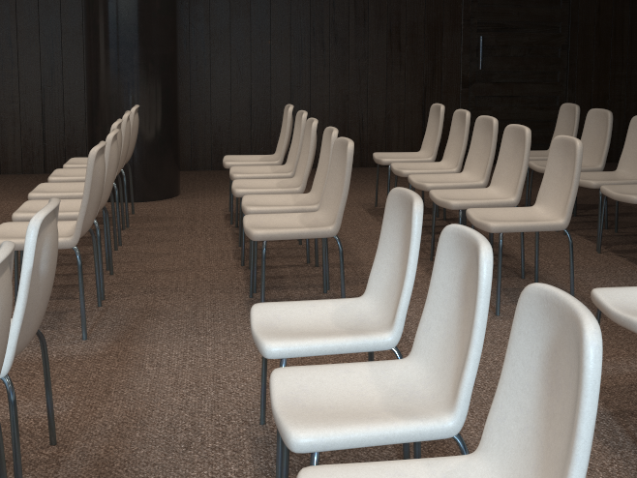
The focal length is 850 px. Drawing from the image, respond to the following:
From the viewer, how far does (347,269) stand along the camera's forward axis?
208 inches

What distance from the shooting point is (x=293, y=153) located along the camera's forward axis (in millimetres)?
6258

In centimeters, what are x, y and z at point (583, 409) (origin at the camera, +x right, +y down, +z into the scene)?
(47, 30, 153)

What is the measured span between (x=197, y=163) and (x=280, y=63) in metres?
1.39

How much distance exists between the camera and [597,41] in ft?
31.2

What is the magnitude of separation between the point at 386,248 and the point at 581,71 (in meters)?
7.39

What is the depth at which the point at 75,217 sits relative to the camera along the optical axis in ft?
15.1

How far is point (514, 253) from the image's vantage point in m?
5.65

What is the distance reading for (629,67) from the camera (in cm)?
965

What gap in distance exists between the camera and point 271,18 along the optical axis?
29.3 feet

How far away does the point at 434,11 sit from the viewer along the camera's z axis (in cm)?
917

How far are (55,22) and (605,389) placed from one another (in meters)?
7.02

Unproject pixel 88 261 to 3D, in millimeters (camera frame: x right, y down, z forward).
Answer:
(-1447, 134, 5491)

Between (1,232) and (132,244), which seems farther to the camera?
(132,244)

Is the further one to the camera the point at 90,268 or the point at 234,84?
the point at 234,84

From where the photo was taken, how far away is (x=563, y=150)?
4.59 meters

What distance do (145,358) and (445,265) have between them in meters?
1.89

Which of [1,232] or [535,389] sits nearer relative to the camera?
[535,389]

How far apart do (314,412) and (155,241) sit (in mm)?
3990

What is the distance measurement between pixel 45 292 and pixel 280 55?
266 inches

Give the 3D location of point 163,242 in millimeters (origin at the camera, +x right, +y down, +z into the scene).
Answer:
(-1075, 16, 5994)

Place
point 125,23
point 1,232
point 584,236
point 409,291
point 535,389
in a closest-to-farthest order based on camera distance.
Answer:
point 535,389 < point 409,291 < point 1,232 < point 584,236 < point 125,23

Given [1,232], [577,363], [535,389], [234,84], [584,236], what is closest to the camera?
[577,363]
